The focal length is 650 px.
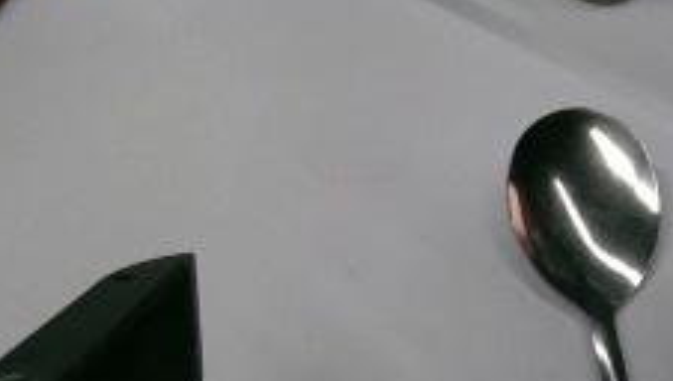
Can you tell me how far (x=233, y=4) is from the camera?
0.884 ft

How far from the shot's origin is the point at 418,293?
0.153 meters

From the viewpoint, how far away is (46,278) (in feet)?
0.617

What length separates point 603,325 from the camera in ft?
0.439

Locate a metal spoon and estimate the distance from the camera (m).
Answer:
[588,212], 0.145 m

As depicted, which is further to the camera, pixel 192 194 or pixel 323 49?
pixel 323 49

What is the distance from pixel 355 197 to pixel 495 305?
0.052m

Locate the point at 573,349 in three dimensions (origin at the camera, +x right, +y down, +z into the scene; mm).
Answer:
(51, 34, 133)

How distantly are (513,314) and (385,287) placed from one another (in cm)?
3.2

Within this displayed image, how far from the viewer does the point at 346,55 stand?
0.227 metres

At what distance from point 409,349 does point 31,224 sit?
127mm

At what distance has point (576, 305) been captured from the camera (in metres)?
0.139

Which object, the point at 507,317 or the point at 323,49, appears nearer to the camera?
the point at 507,317

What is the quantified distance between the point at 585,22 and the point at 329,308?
5.11 inches

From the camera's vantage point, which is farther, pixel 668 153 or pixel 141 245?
pixel 141 245

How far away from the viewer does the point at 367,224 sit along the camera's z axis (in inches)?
6.77

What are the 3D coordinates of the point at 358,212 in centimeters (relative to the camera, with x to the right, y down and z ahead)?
(0.7, 0.6, 17.6)

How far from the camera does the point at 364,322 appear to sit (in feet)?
0.496
